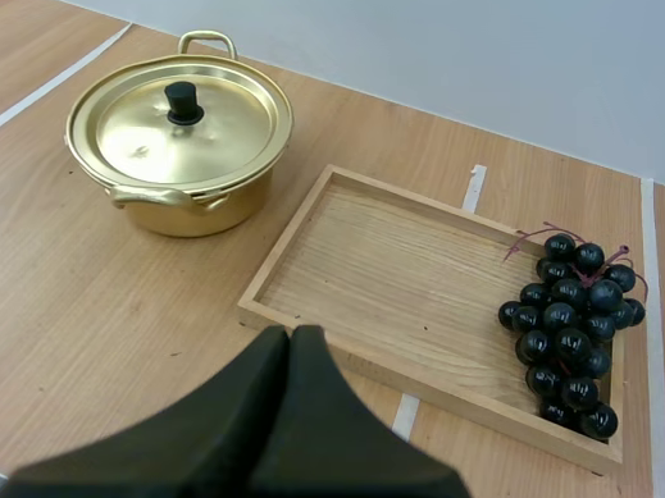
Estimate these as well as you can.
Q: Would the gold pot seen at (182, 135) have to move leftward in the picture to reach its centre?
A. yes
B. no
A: B
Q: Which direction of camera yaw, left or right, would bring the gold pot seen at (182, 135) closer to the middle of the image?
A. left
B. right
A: A
